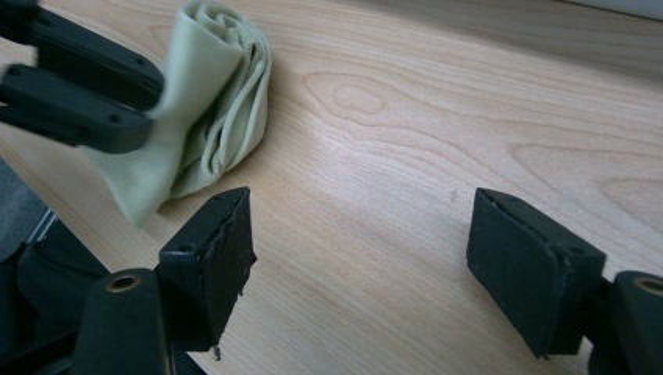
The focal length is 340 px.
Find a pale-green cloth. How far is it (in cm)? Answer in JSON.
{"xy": [208, 114], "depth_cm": 15.7}
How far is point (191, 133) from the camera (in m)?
0.16
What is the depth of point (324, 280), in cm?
13.2
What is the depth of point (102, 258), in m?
0.17
